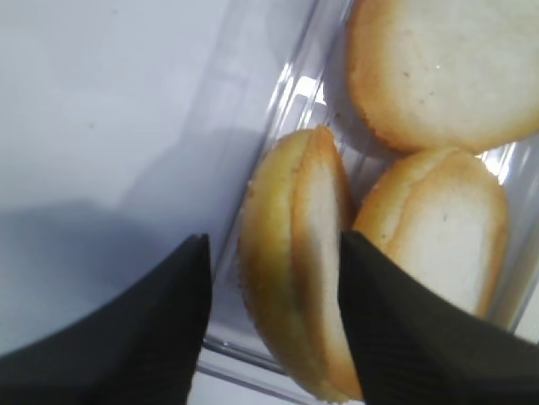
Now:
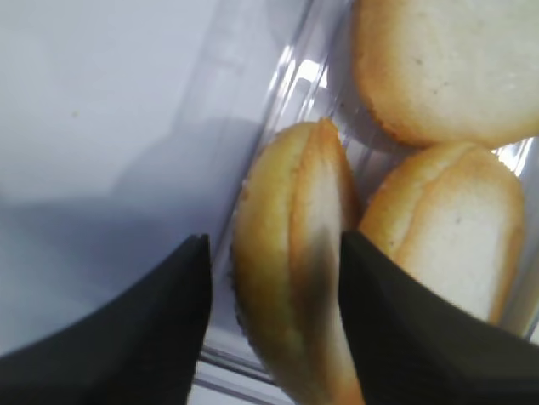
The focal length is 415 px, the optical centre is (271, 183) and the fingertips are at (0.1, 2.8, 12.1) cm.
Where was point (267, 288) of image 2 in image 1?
[272, 274]
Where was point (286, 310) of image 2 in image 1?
[289, 291]
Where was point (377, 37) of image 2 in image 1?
[368, 52]
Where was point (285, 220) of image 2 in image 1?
[287, 213]
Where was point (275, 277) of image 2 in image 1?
[279, 263]
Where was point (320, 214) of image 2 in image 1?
[319, 210]
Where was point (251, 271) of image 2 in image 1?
[257, 259]
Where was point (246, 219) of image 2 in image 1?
[252, 213]
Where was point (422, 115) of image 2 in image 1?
[410, 123]
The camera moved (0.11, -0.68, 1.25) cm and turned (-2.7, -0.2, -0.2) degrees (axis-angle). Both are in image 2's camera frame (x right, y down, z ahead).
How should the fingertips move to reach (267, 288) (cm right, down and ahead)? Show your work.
Same point in image 1: (272, 274)
Lens distortion: small
Corrected for the turn = (272, 274) rotated by (2.7, 0.2, 0.2) degrees = (273, 254)
Disparity in y = 254 - 288 = -34 px
Pixels from centre = 254 - 183 = 71 px
Depth = (focal length × move down - pixels from centre × move ahead) / disparity = (415 × (-0.68) - 71 × 1.25) / (-34) = (-282.2 - 88.75) / (-34) = -370.95 / (-34) = 10.9 cm
Right of the camera = (x - centre x) × depth / focal length = (267 - 271) × 10.9 / 415 = -0.1 cm
Down from the camera = (y - centre y) × depth / focal length = (288 - 183) × 10.9 / 415 = 2.8 cm
From the fingertips = (right, down, depth) - fingertips = (-0.1, 2.8, 10.9) - (0.1, 2.8, 12.1) = (-0.2, 0.0, -1.2) cm
If I closed now, would that point be between the fingertips? yes
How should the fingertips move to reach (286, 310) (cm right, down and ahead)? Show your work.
Same point in image 1: (289, 291)
Lens distortion: small
Corrected for the turn = (289, 291) rotated by (2.7, 0.2, 0.2) degrees = (290, 270)
Disparity in y = 270 - 310 = -40 px
Pixels from centre = 270 - 183 = 87 px
Depth = (focal length × move down - pixels from centre × move ahead) / disparity = (415 × (-0.68) - 87 × 1.25) / (-40) = (-282.2 - 108.75) / (-40) = -390.95 / (-40) = 9.8 cm
Right of the camera = (x - centre x) × depth / focal length = (286 - 271) × 9.8 / 415 = 0.4 cm
Down from the camera = (y - centre y) × depth / focal length = (310 - 183) × 9.8 / 415 = 3.0 cm
From the fingertips = (right, down, depth) - fingertips = (0.4, 3.0, 9.8) - (0.1, 2.8, 12.1) = (0.3, 0.2, -2.3) cm
If I closed now, would that point be between the fingertips? yes
